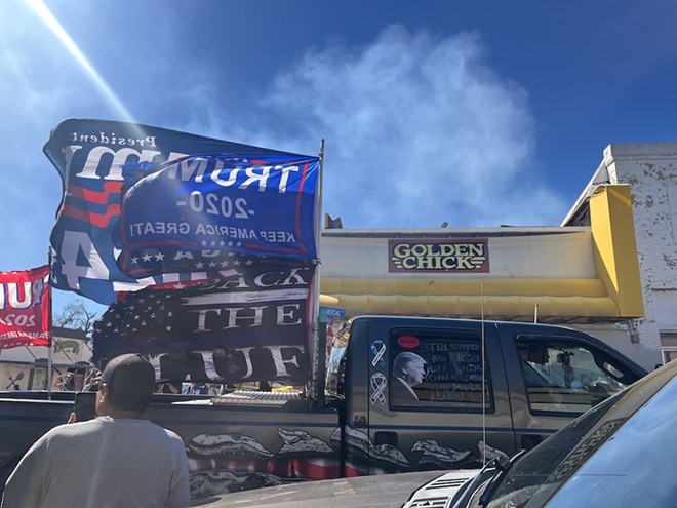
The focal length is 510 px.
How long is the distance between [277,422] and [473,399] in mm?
1383

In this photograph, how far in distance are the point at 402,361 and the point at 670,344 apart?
1370 centimetres

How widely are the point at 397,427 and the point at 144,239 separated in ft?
8.54

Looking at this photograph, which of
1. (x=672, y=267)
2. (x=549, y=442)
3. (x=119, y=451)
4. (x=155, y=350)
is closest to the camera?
(x=119, y=451)

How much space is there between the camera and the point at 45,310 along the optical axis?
10258 millimetres

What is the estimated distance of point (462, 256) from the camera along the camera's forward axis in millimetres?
15258

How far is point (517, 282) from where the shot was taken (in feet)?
47.1

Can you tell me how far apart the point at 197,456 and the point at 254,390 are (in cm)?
174

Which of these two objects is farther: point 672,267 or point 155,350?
point 672,267

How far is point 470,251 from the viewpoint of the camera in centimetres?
1526

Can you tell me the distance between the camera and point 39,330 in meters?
10.8

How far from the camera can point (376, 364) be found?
367 cm

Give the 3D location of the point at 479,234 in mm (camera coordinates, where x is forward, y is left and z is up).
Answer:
(15789, -4358, 602)

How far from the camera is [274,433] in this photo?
3.42 m

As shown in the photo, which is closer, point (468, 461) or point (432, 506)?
point (432, 506)

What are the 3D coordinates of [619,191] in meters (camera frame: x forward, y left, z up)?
(14.31, -7.86, 1.75)

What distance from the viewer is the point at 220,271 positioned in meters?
4.34

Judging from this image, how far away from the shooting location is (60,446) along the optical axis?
180 cm

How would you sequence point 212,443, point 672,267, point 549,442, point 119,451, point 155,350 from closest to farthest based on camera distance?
point 119,451
point 549,442
point 212,443
point 155,350
point 672,267

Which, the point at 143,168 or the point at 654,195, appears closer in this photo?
the point at 143,168

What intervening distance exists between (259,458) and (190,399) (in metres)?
1.93

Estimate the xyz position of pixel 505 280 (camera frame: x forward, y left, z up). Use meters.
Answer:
(14.45, -4.71, -0.75)

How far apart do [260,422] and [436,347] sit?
1377mm
